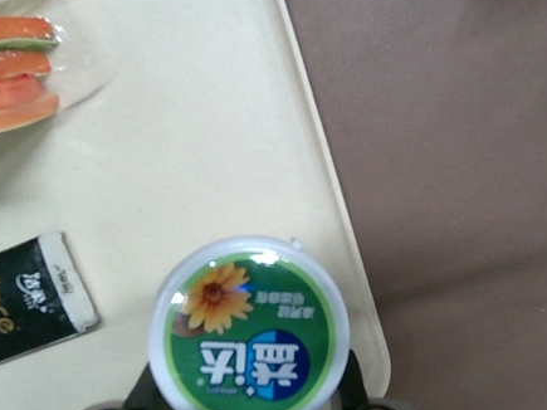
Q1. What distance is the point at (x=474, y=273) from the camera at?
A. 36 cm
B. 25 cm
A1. B.

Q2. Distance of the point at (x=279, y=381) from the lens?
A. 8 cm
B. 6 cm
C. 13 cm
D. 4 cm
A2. C.

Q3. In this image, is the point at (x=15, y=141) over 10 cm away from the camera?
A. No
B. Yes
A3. B.

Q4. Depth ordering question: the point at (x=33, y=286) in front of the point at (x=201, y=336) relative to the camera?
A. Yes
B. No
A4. B.

